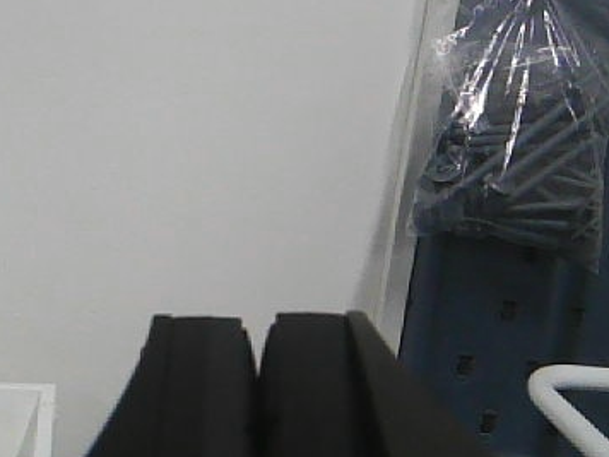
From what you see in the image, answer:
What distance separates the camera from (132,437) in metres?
0.088

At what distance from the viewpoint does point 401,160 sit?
2.614 feet

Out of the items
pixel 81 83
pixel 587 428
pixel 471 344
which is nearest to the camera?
pixel 587 428

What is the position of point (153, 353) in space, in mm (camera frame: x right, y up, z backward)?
(-19, -15, -105)

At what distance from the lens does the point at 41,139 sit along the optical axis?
2.355 feet

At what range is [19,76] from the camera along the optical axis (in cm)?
70.1

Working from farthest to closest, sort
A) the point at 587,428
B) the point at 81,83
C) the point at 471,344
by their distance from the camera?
the point at 471,344, the point at 81,83, the point at 587,428

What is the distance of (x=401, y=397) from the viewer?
96 mm

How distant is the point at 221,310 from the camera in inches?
31.57

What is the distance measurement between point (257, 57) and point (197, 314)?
247mm

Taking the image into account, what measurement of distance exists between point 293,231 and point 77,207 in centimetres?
19.8

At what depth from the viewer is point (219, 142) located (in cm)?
75.5

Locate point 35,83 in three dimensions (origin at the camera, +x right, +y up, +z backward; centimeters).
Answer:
(-23.1, 12.4, -70.6)

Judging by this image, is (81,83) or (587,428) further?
(81,83)

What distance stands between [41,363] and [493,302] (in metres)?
0.421

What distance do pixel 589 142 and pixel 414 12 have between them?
191 mm

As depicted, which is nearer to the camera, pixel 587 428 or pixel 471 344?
pixel 587 428

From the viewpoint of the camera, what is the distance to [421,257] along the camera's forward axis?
0.799 meters

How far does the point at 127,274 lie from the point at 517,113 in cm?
37.2

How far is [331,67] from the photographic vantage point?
0.763 meters

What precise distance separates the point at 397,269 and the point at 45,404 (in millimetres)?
339

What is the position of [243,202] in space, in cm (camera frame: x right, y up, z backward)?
(-5.5, 2.3, -77.3)

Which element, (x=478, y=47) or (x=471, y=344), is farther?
(x=471, y=344)
